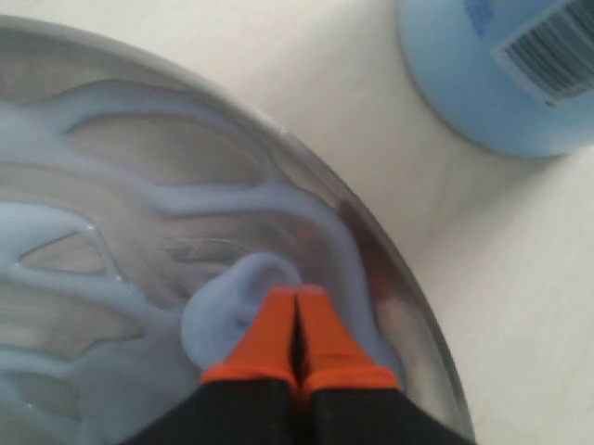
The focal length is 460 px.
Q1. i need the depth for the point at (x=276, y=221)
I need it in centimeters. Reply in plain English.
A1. 13.4 centimetres.

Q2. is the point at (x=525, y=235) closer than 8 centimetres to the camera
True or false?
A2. false

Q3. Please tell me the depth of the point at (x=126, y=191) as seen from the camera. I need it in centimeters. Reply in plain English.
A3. It's roughly 12.8 centimetres from the lens.

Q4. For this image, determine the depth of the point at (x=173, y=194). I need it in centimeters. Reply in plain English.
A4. Maybe 13.0 centimetres.

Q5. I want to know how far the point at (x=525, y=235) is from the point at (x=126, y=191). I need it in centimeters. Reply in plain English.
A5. 12.6 centimetres or so.

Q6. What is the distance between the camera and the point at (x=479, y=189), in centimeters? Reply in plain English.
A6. It's 15.0 centimetres away.

